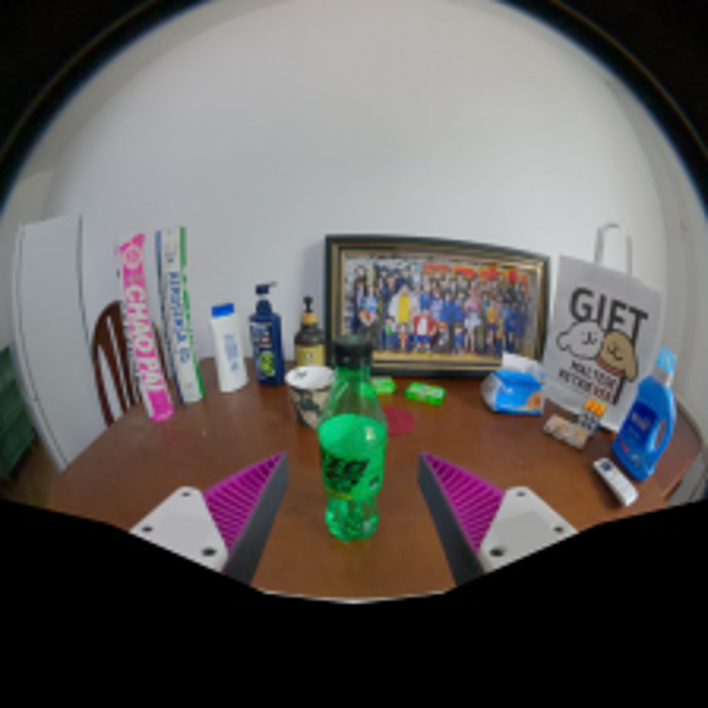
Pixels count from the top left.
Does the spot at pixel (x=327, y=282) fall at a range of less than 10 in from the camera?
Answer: no
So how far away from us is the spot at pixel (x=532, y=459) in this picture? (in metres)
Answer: 0.384 m
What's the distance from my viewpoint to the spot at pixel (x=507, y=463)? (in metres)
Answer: 0.390 m
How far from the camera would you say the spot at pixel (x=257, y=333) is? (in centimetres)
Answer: 60.2 cm
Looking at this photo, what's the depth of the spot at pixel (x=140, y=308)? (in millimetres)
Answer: 406 mm
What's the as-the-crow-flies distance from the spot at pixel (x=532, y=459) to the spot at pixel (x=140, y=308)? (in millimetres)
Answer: 775 mm
